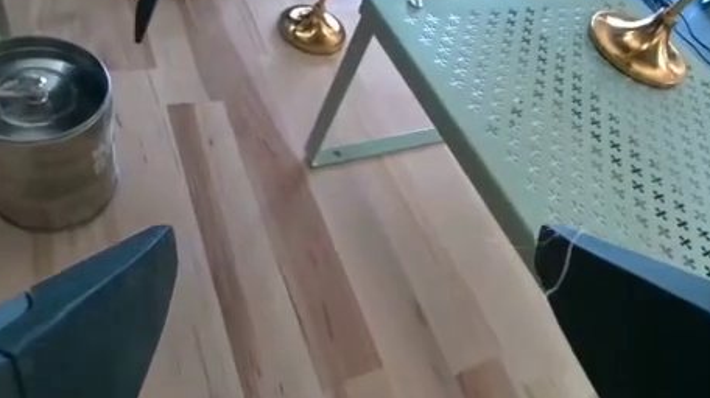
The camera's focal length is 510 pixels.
1. Tell the distance of the fingers tips to the perforated stand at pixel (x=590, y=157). In centimeters, please.
18.4
2. Does the silvery tin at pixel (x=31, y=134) lie on the left-hand or right-hand side of the gripper?
left
3. How far must the jaws travel forward to reach the level of the silvery tin in centimeters?
14.3
